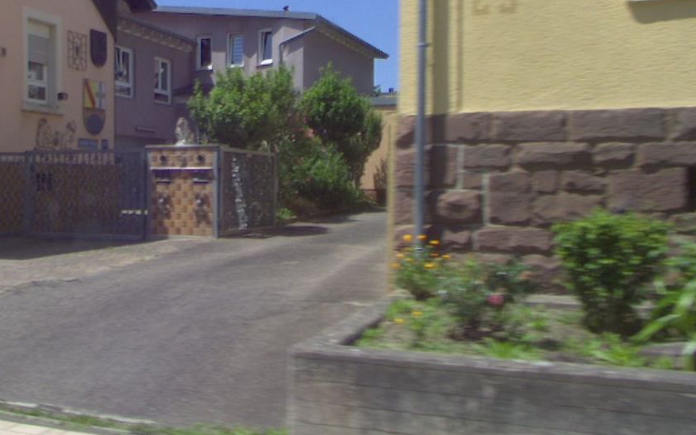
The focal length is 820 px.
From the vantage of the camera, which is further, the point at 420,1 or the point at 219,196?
the point at 219,196

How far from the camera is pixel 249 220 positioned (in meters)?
12.9

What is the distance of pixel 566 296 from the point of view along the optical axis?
262 inches

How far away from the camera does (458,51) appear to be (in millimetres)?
6836

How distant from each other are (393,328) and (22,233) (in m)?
9.50

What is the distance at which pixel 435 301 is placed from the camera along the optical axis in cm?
617

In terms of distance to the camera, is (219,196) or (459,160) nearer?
(459,160)

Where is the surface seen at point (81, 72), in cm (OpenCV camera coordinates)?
(-543, -286, 1601)

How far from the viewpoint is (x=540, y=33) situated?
264 inches

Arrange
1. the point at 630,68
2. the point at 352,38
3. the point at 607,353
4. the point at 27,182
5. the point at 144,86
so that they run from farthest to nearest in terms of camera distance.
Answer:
the point at 352,38 → the point at 144,86 → the point at 27,182 → the point at 630,68 → the point at 607,353

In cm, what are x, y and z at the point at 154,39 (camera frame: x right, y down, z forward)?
(-612, -548, 2532)

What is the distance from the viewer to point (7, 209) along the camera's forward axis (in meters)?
13.0

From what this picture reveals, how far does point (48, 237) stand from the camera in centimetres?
1279

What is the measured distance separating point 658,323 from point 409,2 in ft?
10.4

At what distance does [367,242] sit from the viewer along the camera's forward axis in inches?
473

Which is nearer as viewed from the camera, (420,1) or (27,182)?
(420,1)

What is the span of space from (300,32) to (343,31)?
2465mm

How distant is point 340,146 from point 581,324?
13891 mm

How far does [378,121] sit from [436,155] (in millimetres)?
14916

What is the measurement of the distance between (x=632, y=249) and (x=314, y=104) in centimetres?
1394

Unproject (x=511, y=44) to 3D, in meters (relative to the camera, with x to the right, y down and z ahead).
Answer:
(1.23, -1.30, 6.75)

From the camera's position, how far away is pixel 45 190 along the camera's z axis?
48.7 ft

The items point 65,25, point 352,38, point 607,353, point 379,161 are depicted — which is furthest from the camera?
point 352,38
